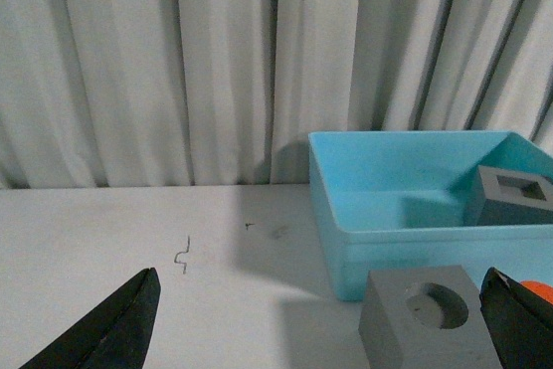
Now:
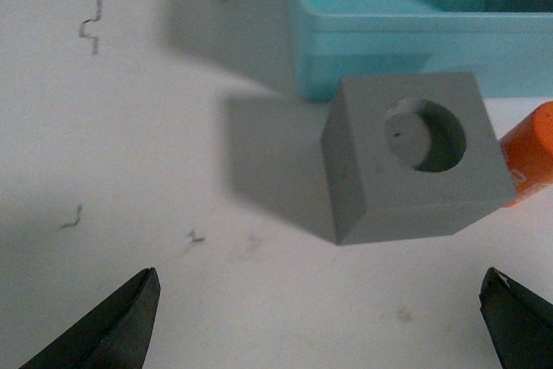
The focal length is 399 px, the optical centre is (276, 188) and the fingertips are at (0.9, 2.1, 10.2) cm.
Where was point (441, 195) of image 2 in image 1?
[457, 344]
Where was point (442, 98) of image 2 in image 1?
[443, 281]
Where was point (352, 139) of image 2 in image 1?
[384, 309]
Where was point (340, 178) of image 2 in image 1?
[379, 349]
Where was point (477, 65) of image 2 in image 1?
[464, 263]
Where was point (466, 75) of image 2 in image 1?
[457, 266]
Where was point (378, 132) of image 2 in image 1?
[402, 304]
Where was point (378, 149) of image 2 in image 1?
[404, 314]
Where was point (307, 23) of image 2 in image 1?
[341, 239]
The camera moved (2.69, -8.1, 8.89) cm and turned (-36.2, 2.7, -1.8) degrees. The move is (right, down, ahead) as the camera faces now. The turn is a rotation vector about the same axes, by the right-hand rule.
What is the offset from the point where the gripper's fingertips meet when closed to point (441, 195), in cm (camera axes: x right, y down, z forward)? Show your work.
In image 1: (457, 344)
Lens distortion: small
Without the rotation = (457, 344) rotated by (36.2, -2.7, 1.8) degrees = (427, 87)
Parallax in y = 87 - 195 = -108 px
Pixels from centre = 87 - 188 = -101 px
Depth = (focal length * move down - pixels from centre * move ahead) / parallax = (399 * (-8.1) - (-101) * 8.89) / (-108) = (-3231.9 - (-897.89)) / (-108) = -2334.01 / (-108) = 21.6 cm
Right of the camera = (x - centre x) * depth / focal length = (441 - 276) * 21.6 / 399 = 8.9 cm
Down from the camera = (y - centre y) * depth / focal length = (195 - 188) * 21.6 / 399 = 0.4 cm
Offset = (right, down, depth) - fingertips = (8.9, 0.4, 21.6) - (0.9, 2.1, 10.2) = (8.0, -1.7, 11.4) cm
Between the fingers? no
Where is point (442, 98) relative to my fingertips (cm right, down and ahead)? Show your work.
In image 1: (443, 281)
Lens distortion: small
Without the rotation = (443, 281) rotated by (36.2, -2.7, 1.8) degrees = (430, 24)
Parallax in y = 24 - 98 = -74 px
Pixels from centre = 24 - 188 = -164 px
Depth = (focal length * move down - pixels from centre * move ahead) / parallax = (399 * (-8.1) - (-164) * 8.89) / (-74) = (-3231.9 - (-1457.96)) / (-74) = -1773.94 / (-74) = 24.0 cm
Right of the camera = (x - centre x) * depth / focal length = (442 - 276) * 24.0 / 399 = 10.0 cm
Down from the camera = (y - centre y) * depth / focal length = (98 - 188) * 24.0 / 399 = -5.4 cm
Offset = (right, down, depth) - fingertips = (10.0, -5.4, 24.0) - (0.9, 2.1, 10.2) = (9.1, -7.5, 13.8) cm
Between the fingers? no
